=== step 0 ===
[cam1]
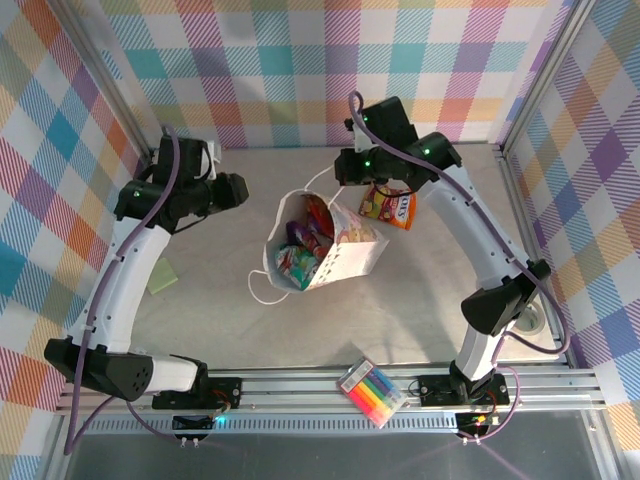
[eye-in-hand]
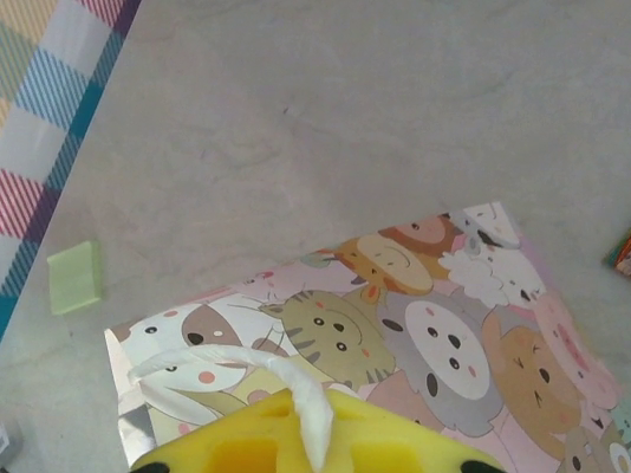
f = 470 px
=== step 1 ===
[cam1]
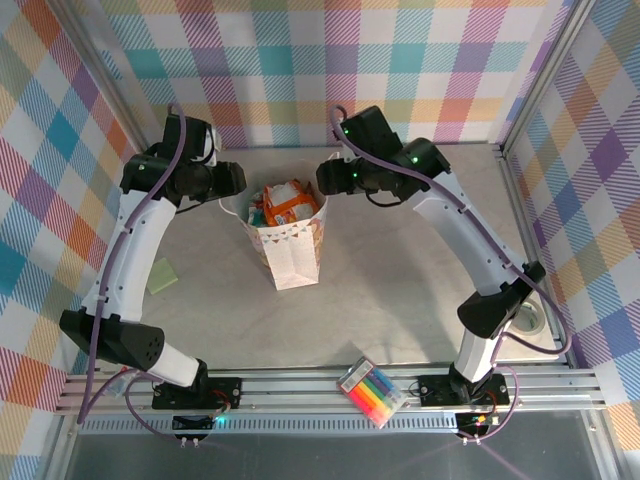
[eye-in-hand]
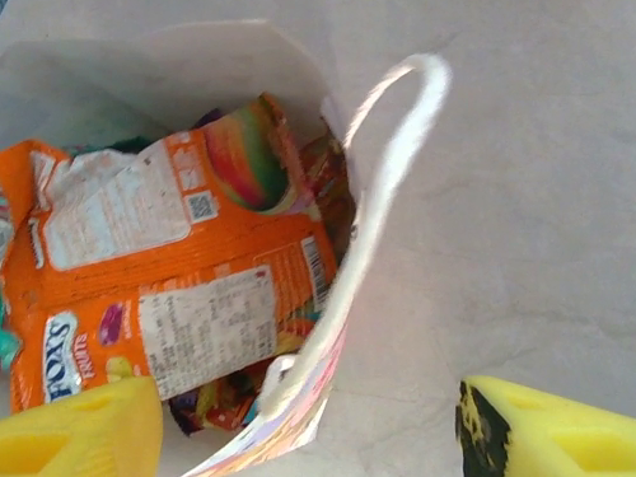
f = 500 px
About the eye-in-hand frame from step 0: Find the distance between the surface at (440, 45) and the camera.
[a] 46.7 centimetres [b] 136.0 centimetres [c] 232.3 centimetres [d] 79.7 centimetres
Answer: a
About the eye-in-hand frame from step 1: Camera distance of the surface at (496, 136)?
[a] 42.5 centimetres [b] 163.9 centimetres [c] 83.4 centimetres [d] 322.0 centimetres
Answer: a
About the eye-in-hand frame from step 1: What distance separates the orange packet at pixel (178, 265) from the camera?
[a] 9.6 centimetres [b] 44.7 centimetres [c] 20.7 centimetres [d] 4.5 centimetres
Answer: c
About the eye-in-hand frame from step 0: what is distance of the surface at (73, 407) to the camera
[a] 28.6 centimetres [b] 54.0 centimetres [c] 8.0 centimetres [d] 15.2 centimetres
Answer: b
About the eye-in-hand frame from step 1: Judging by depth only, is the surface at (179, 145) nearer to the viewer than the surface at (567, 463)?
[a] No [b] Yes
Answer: a
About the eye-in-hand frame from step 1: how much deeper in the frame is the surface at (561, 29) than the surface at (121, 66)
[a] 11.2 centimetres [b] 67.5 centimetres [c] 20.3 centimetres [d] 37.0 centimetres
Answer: c
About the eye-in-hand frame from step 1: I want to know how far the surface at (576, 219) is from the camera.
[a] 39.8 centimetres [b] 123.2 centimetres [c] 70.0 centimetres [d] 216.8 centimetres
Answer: a
